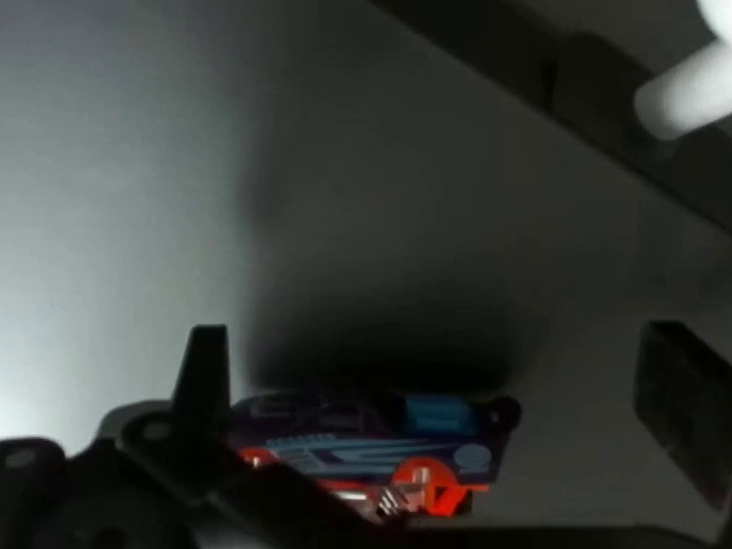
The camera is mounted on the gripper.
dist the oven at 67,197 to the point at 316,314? 6.1 cm
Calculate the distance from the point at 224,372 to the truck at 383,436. 4.6 cm
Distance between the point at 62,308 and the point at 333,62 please 9.6 cm
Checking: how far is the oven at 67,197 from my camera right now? 15.5 cm
